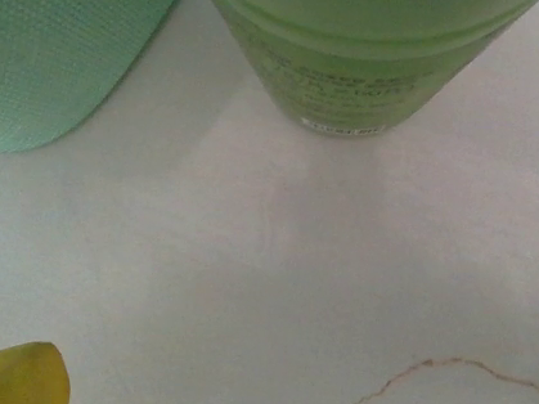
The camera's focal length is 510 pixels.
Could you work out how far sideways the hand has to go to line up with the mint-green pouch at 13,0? Left: 2.1 in.
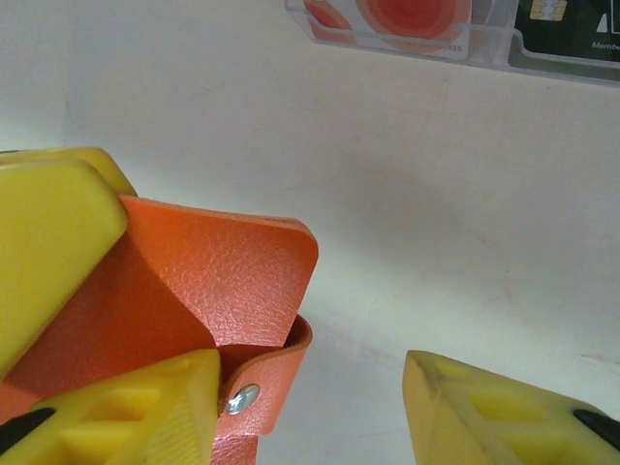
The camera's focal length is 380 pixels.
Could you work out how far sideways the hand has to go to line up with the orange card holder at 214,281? Left: 0.8 in.
